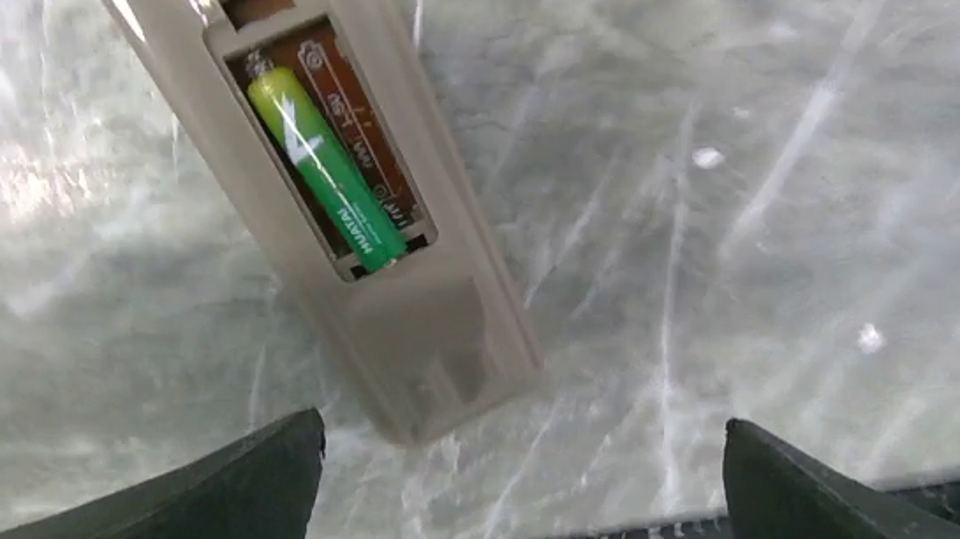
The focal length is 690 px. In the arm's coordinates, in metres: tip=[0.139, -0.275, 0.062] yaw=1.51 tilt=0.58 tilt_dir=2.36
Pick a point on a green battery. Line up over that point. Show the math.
Green battery: pixel (275, 90)
Where the gripper would land: (474, 364)
Error right in the picture ≈ -0.038 m
Error up in the picture ≈ 0.068 m
Picture right, in the arm's axes = (cos(yaw), sin(yaw)) = (cos(1.51), sin(1.51)) = (0.061, 0.998)
Picture up, in the arm's axes = (-sin(yaw), cos(yaw)) = (-0.998, 0.061)
Move = error right × picture right + error up × picture up = -0.038 × (0.061, 0.998) + 0.068 × (-0.998, 0.061) = (-0.070, -0.034) m
New position = tip + move = (0.139, -0.275) + (-0.070, -0.034) = (0.069, -0.309) m
Distance to move = √((-0.070)² + (-0.034)²) = 0.078 m
Lined up before moving (within 0.02 m)? 0.078 ≥ 0.02, so no
